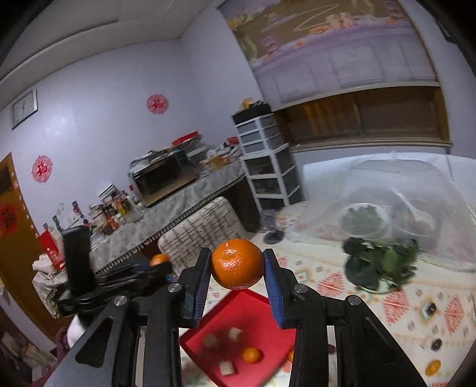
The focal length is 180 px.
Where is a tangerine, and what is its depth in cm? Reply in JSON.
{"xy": [237, 261], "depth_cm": 10.9}
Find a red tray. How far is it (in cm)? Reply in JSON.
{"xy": [243, 309], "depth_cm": 41.6}
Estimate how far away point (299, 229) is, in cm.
59.7
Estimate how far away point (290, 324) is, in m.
0.06
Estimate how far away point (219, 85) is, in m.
1.71
